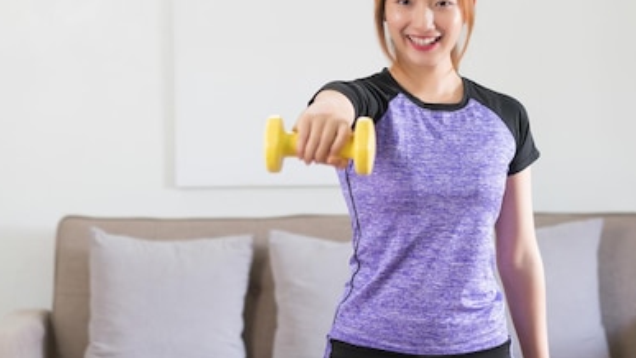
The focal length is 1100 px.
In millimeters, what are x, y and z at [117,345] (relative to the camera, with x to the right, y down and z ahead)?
(-568, 473, 3137)

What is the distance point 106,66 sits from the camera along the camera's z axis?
3502mm

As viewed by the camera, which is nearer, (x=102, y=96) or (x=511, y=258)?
(x=511, y=258)

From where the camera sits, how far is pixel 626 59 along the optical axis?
3.46 meters

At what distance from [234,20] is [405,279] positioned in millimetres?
2182

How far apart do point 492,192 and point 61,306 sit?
2.15m

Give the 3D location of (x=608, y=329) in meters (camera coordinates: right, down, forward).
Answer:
(0.87, 0.45, 3.28)

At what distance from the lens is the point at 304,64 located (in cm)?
348

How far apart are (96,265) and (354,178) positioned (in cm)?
191

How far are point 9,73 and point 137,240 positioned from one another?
0.71 meters

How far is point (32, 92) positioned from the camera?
350 centimetres

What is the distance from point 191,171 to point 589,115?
1274 millimetres

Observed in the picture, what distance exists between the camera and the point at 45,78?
11.5 feet

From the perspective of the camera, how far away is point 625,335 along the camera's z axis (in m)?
3.26

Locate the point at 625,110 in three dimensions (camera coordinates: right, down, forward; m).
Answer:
(0.97, -0.22, 3.48)

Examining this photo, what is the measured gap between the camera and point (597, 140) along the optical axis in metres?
3.49

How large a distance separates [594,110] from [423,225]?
2.22 metres

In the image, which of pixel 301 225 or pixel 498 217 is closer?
pixel 498 217

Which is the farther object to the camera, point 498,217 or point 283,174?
point 283,174

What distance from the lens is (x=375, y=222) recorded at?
1.43m

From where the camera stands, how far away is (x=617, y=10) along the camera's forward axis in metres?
3.45
